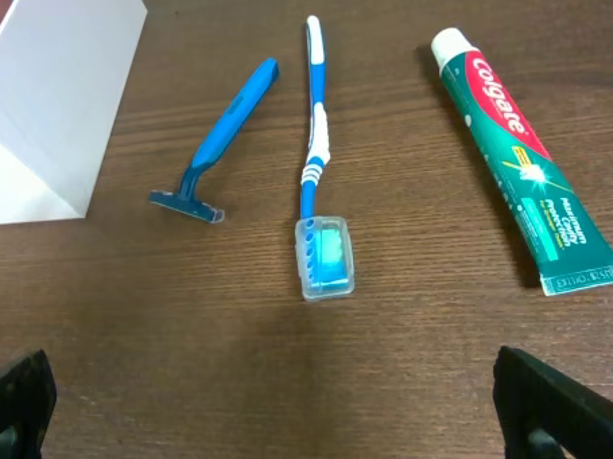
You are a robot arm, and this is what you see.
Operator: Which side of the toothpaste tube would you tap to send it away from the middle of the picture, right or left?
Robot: left
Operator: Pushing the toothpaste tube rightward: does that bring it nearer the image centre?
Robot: no
